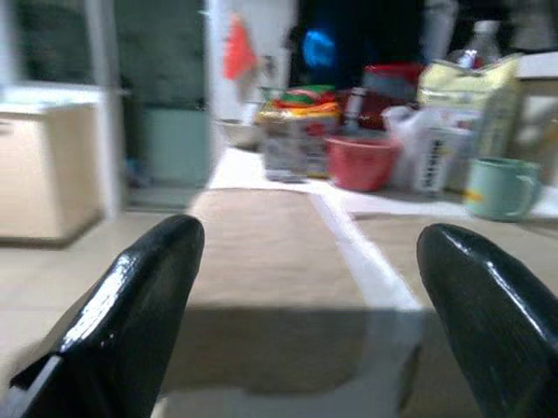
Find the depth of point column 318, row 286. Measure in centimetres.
29.5 centimetres or so.

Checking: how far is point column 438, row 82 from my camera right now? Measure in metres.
Roughly 0.630 metres.

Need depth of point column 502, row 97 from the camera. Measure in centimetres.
I'd estimate 56.4 centimetres.

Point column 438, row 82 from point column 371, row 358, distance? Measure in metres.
About 0.532 metres.

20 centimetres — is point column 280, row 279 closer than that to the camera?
no

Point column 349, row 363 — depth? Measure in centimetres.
Roughly 28.4 centimetres.

